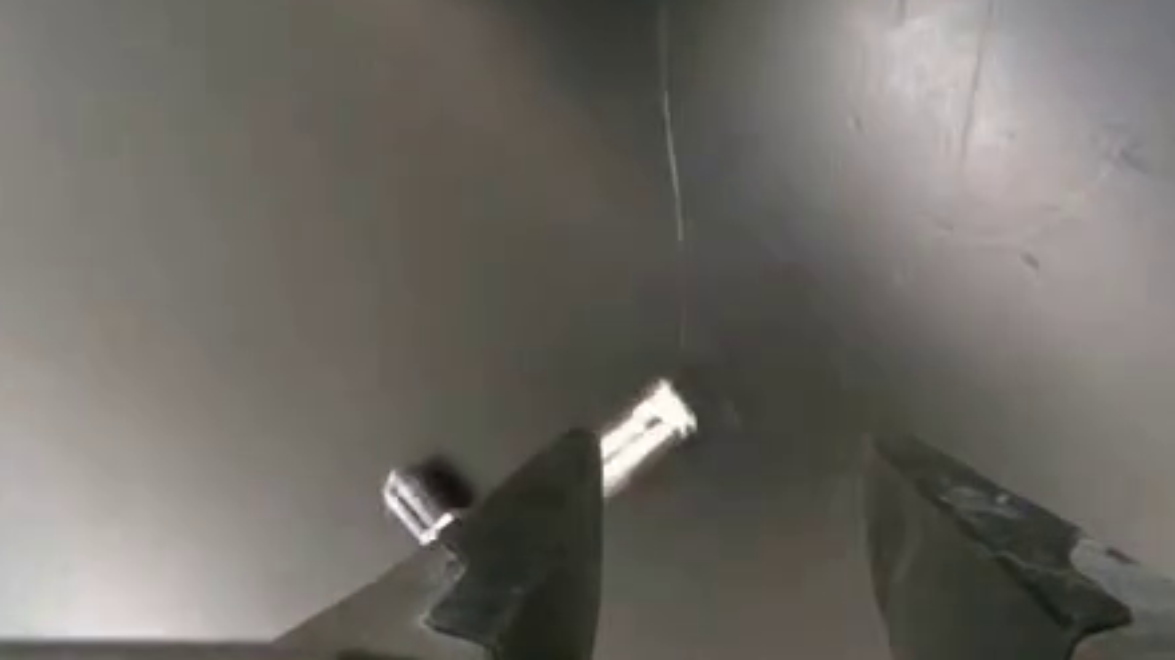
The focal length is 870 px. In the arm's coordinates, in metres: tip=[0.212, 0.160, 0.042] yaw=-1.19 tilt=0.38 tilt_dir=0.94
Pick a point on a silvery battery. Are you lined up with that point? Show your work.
Silvery battery: at (639, 434)
Spot straight below the gripper: (759, 415)
Error right in the image ≈ -0.021 m
Error up in the image ≈ -0.004 m
Image right, in the arm's axes = (cos(yaw), sin(yaw)) = (cos(-1.19), sin(-1.19)) = (0.372, -0.928)
Image up, in the arm's axes = (-sin(yaw), cos(yaw)) = (0.928, 0.372)
Move = error right * image right + error up * image up = -0.021 * (0.372, -0.928) + (-0.004) * (0.928, 0.372) = (-0.012, 0.018) m
Goal = tip + move = (0.212, 0.160) + (-0.012, 0.018) = (0.200, 0.178) m
Distance to move = sqrt((-0.012)^2 + 0.018^2) = 0.022 m
Lined up (within 0.02 m)? 0.022 >= 0.02, so no
